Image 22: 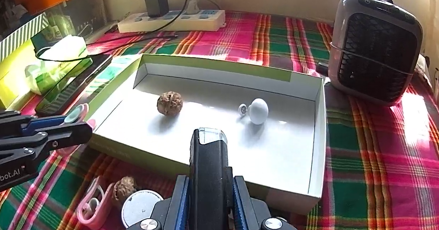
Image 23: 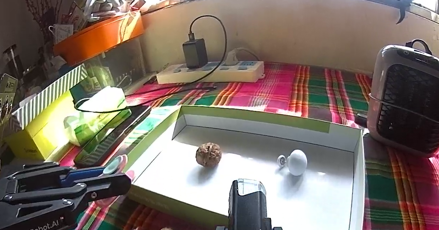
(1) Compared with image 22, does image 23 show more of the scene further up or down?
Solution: up
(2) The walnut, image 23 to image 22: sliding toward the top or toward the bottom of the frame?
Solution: toward the top
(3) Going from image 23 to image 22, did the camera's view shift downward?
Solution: yes
